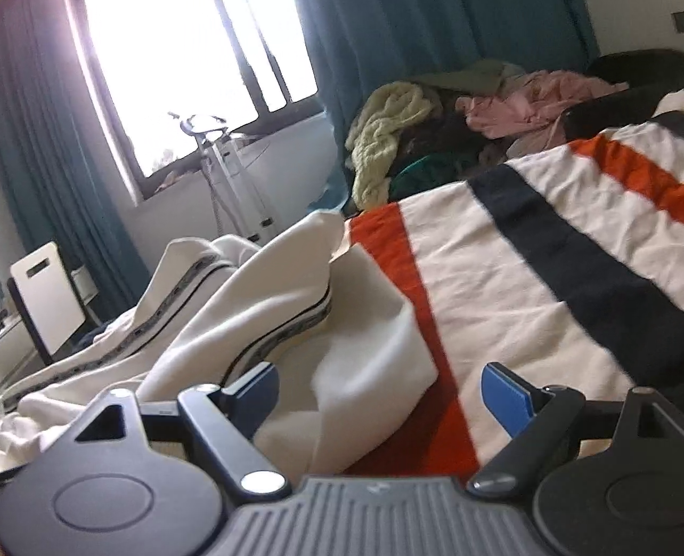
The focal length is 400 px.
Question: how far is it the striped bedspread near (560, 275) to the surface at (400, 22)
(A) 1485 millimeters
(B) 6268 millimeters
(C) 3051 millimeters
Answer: A

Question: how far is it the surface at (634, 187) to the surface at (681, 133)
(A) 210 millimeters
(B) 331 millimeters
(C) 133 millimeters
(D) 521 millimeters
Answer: A

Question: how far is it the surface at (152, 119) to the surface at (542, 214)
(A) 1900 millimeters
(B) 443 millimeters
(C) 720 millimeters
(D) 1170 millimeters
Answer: A

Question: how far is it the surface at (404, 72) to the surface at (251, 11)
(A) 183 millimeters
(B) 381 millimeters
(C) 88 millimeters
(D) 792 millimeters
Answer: D

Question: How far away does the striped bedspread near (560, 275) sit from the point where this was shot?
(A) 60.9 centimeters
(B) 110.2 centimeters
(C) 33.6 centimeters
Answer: C

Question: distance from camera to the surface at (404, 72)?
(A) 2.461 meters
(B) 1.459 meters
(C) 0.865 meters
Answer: B

